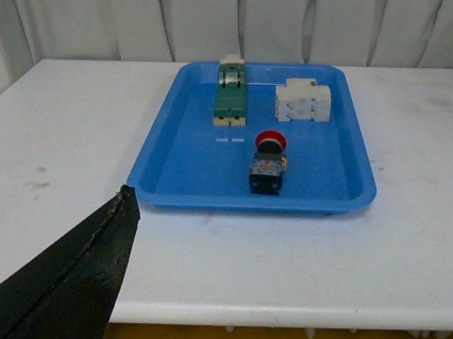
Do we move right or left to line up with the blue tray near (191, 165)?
left
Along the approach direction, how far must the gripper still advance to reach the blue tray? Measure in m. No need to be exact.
~0.34 metres
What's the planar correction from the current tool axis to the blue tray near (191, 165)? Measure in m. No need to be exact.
0.10 metres left / 0.26 metres down
